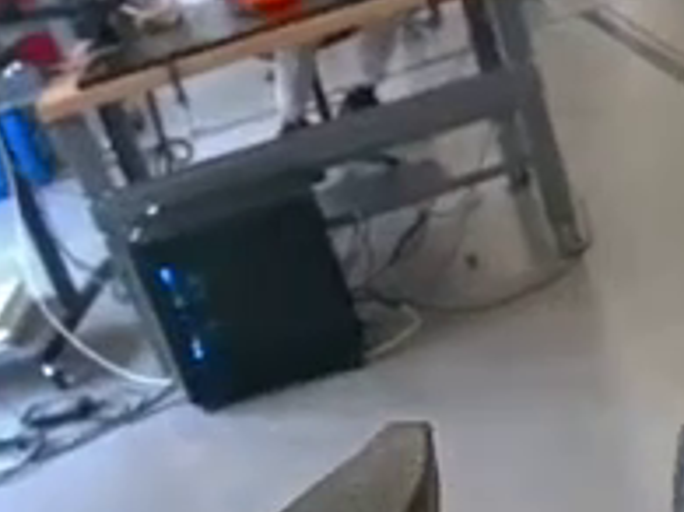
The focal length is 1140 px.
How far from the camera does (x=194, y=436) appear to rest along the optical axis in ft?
9.869

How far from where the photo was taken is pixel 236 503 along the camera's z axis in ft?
8.683

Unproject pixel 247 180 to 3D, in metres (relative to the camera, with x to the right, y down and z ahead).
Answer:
(-0.236, -0.193, 2.986)

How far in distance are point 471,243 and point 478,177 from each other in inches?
9.07

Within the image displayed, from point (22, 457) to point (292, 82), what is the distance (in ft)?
4.356

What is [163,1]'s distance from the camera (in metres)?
3.664

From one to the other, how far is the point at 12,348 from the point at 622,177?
77.77 inches

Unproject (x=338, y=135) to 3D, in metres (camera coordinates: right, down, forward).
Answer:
(-0.002, -0.317, 3.018)

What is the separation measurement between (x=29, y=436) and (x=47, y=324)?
1.591 feet

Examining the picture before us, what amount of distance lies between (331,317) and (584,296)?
2.225 ft

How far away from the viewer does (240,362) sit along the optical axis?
3.079m

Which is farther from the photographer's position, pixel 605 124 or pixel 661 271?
pixel 605 124

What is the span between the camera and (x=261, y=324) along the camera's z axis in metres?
3.040

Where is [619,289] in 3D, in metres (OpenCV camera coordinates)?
(0.744, 0.089, 2.983)

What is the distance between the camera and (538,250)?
10.966 ft

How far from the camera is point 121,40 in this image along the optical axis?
11.182ft

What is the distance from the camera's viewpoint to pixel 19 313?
12.217ft

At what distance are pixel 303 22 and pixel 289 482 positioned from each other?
1183mm

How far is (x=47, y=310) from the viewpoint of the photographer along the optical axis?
3.724 meters

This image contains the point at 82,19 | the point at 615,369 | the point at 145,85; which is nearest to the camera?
the point at 615,369

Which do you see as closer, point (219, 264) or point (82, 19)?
point (219, 264)

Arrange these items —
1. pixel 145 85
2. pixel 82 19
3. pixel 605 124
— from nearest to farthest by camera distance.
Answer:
pixel 145 85 → pixel 82 19 → pixel 605 124
